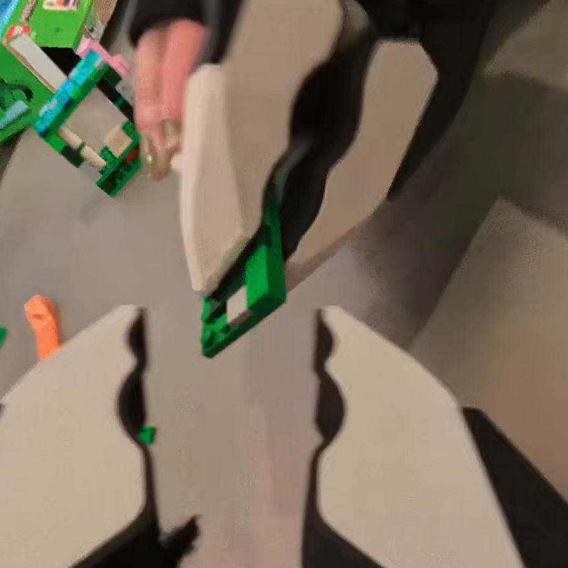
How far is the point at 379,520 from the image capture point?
0.07 meters

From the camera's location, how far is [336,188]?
14.6 centimetres

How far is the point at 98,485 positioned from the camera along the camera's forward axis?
7.1cm

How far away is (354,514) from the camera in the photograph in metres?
0.07

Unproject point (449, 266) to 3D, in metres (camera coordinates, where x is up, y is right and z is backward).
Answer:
(0.005, 0.060, -0.197)

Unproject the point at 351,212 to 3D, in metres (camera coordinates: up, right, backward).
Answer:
(0.019, 0.018, -0.150)

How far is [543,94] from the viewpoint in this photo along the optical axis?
0.22 m

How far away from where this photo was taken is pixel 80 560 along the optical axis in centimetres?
5.9

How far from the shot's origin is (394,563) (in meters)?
0.06

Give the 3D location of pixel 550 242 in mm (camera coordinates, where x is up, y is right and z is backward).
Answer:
(12, 87, -182)

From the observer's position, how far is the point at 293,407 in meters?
0.20

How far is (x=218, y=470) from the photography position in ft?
0.65
